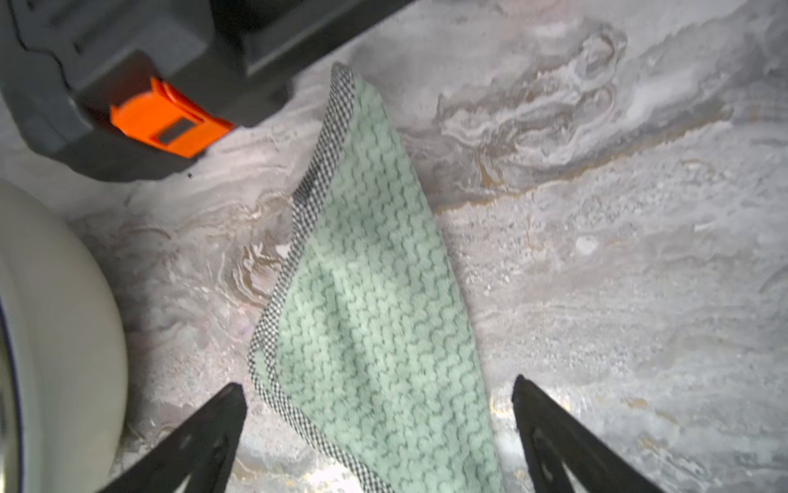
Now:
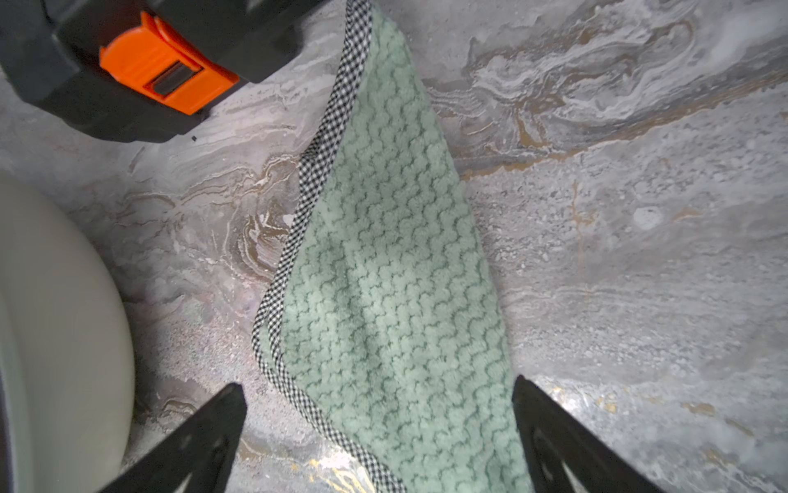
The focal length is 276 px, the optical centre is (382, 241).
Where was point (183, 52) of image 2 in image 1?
[187, 109]
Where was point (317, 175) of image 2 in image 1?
[308, 215]
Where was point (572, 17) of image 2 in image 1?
[519, 80]
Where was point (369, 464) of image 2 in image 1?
[361, 472]
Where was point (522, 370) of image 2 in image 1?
[492, 378]
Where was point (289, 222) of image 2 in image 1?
[283, 253]
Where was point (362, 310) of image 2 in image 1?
[351, 332]
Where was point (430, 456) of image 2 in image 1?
[414, 460]
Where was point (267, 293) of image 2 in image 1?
[262, 319]
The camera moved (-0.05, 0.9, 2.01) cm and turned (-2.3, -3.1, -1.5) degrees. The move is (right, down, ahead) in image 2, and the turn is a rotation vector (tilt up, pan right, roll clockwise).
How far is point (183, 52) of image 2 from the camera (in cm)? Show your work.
Match in image 1: (187, 109)
Lens distortion: small, but non-square pixels can throw off triangulation
Depth ≈ 13.2 cm
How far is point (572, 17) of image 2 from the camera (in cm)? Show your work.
Match in image 1: (519, 80)
Lens distortion: small, but non-square pixels can throw off triangulation
Depth ≈ 13.3 cm
